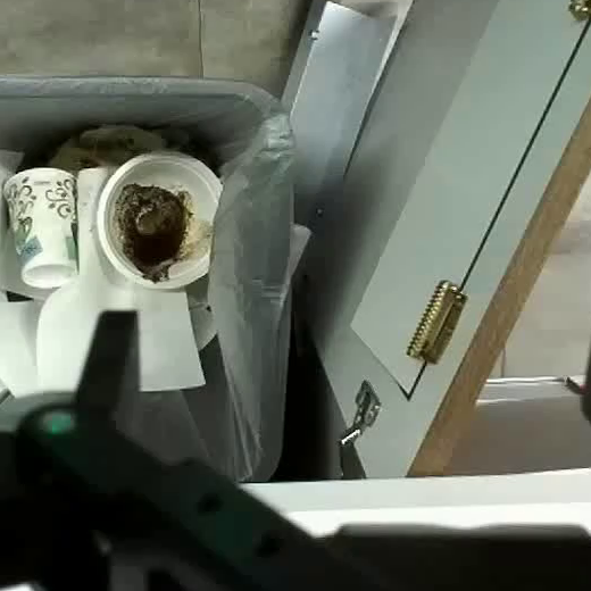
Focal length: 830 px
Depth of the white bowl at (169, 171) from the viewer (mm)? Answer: 966
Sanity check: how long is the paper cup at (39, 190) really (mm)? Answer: 133
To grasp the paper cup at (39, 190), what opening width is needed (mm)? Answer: 71
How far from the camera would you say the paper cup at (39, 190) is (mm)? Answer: 926
